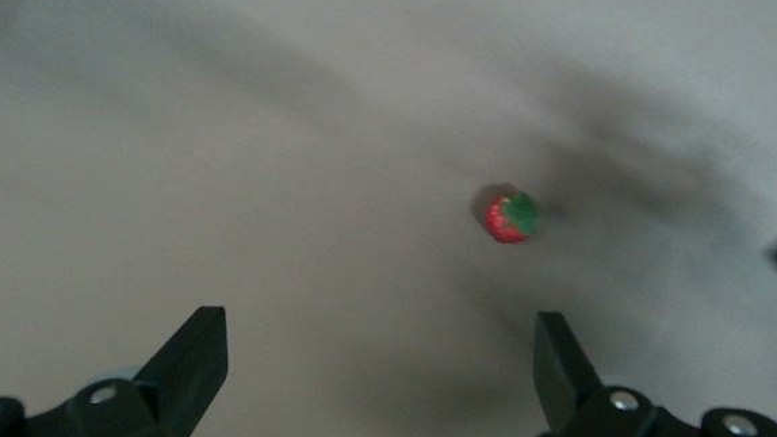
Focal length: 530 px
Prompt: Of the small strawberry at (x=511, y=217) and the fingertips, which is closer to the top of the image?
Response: The small strawberry at (x=511, y=217) is closer to the top edge than the fingertips.

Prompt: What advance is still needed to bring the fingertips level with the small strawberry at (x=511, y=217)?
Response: 15.7 centimetres forward.

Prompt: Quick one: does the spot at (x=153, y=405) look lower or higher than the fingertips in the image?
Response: In the image, the spot at (x=153, y=405) appears lower than the fingertips.

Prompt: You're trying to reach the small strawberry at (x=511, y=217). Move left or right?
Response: Going by the photo, right.

